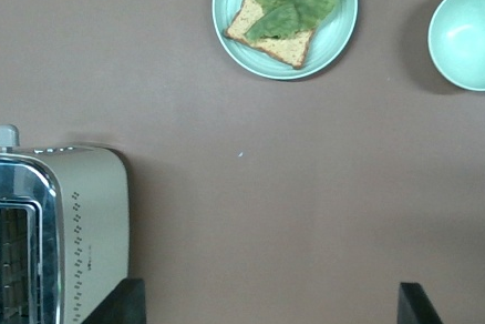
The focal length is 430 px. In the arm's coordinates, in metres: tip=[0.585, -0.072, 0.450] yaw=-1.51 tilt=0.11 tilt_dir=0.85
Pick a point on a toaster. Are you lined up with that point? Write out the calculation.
Toaster: at (34, 239)
Going straight down, the gripper lands at: (317, 182)
Offset right in the image ≈ -0.305 m
Offset up in the image ≈ -0.041 m
Image right, in the arm's axes = (cos(yaw), sin(yaw)) = (cos(-1.51), sin(-1.51)) = (0.061, -0.998)
Image up, in the arm's axes = (-sin(yaw), cos(yaw)) = (0.998, 0.061)
Move = offset right × image right + offset up × image up = -0.305 × (0.061, -0.998) + (-0.041) × (0.998, 0.061) = (-0.060, 0.302) m
Goal = tip + move = (0.585, -0.072) + (-0.060, 0.302) = (0.525, 0.230) m
Distance to move = √((-0.060)² + 0.302²) = 0.308 m
Lined up (within 0.02 m)? 0.308 ≥ 0.02, so no
